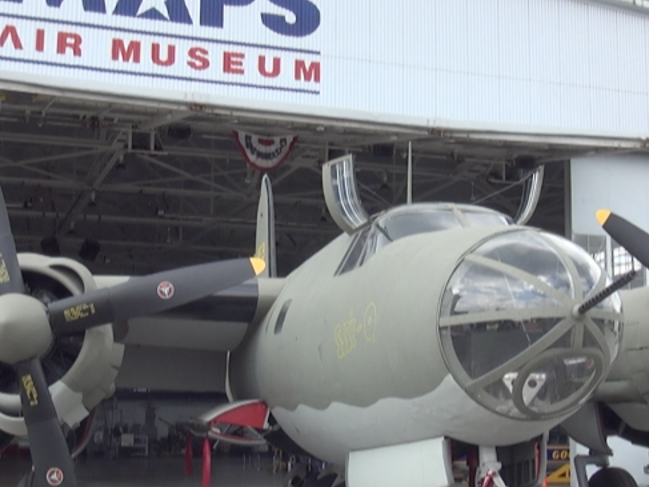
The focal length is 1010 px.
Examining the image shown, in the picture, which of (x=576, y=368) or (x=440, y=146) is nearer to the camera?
(x=576, y=368)

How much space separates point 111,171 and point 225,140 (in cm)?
304

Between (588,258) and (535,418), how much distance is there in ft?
4.07

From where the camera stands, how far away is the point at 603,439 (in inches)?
428

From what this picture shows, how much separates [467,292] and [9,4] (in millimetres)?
15579

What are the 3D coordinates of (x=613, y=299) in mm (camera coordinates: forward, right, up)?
(7293, 2112, -409)

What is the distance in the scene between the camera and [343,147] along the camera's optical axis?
20.9m

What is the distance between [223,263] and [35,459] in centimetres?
238

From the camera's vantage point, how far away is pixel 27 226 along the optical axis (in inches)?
1205

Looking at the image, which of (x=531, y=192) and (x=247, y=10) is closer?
(x=531, y=192)

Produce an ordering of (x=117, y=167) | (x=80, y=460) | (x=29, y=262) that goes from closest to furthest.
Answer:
(x=29, y=262), (x=117, y=167), (x=80, y=460)

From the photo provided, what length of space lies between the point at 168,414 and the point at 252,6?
81.0 feet

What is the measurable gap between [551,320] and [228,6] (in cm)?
1563

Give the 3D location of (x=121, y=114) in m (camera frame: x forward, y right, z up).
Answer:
(18.60, -3.65, 2.34)

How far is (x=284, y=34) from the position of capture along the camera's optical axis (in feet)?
69.9

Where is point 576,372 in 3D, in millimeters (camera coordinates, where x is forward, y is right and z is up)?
(7001, 1763, -905)

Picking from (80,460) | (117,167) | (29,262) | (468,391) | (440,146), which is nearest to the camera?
(468,391)

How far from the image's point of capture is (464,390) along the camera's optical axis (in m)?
6.99

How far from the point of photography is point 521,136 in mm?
19465

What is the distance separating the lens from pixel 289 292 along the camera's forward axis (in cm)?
1036

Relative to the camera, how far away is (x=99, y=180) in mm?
23647

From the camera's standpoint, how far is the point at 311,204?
1157 inches

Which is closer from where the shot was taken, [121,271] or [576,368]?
[576,368]
